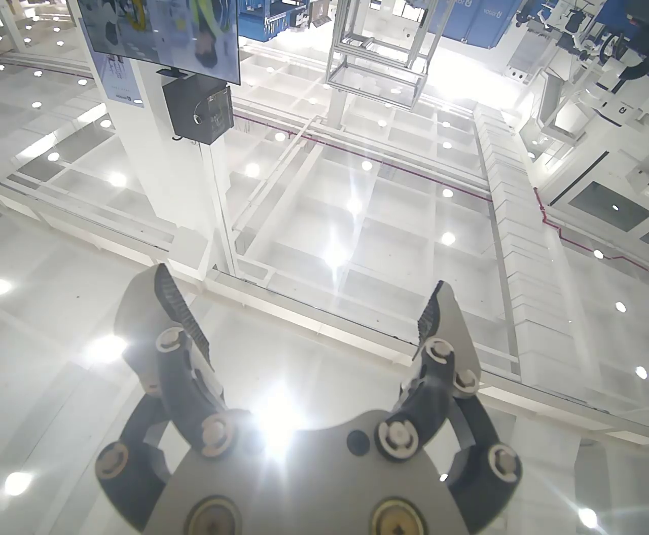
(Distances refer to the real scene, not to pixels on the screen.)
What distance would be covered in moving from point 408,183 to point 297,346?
3.507 meters

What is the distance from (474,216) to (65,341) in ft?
20.382

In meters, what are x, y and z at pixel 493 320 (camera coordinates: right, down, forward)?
(2.315, 0.652, 3.025)

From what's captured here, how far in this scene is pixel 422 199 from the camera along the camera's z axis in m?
4.253

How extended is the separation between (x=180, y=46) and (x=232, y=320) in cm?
272.8

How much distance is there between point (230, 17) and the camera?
3.414 feet

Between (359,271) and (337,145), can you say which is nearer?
(359,271)

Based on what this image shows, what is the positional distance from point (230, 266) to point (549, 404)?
3518mm

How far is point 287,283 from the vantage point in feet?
9.412

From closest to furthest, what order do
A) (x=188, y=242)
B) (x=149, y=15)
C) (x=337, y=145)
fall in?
1. (x=149, y=15)
2. (x=188, y=242)
3. (x=337, y=145)

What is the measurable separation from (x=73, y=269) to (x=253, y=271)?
8.088 ft

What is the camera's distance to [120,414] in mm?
2286

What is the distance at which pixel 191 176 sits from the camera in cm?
188.6

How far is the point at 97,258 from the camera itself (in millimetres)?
3135

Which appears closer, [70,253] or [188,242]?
[188,242]

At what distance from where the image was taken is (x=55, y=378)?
2.367 m

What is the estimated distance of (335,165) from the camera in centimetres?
437.6

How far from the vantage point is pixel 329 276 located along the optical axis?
123.36 inches

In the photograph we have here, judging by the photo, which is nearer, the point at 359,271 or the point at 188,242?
the point at 188,242

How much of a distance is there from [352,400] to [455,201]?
3869mm

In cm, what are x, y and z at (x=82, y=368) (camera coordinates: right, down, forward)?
(-251.5, 108.0, 247.9)

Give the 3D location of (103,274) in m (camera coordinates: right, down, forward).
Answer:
(-2.748, 0.061, 3.048)

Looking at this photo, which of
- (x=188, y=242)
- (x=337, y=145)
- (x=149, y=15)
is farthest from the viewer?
(x=337, y=145)
